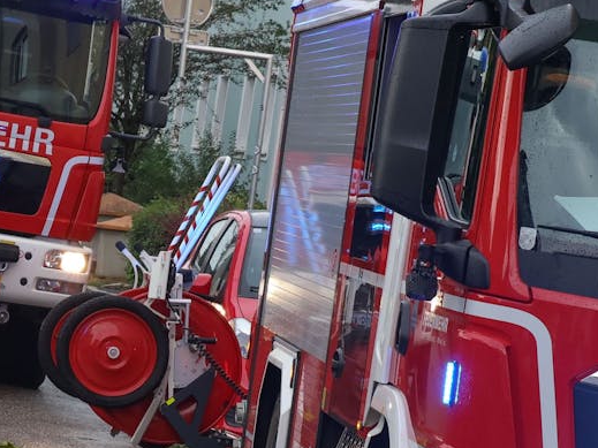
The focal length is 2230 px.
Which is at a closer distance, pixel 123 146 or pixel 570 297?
pixel 570 297

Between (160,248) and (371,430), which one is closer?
(371,430)

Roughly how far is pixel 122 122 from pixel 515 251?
2462cm

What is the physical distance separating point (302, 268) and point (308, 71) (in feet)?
3.85

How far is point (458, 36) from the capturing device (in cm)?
675

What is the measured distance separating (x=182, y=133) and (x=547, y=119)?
3995 cm

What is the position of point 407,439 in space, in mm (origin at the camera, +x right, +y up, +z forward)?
(330, -657, 6784)

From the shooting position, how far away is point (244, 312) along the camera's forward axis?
42.1 ft

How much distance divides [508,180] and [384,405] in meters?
0.98

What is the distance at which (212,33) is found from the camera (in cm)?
3291

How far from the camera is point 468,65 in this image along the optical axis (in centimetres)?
690

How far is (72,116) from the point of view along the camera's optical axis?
15.4m

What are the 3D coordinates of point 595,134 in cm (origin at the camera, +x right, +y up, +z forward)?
(88, 27, 663)

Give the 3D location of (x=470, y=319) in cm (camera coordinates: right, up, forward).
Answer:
(50, -28, 651)

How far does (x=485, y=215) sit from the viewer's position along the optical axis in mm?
6597

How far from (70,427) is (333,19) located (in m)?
5.37

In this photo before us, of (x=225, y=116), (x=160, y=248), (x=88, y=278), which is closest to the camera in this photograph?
(x=88, y=278)

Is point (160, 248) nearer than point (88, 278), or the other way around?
point (88, 278)

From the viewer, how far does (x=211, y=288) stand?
43.4ft

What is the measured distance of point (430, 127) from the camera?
6.47 meters

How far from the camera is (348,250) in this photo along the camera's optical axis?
27.8ft

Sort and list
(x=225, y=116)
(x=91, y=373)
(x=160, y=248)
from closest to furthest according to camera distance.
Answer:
(x=91, y=373) → (x=160, y=248) → (x=225, y=116)

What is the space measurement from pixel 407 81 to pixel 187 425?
5.59 metres
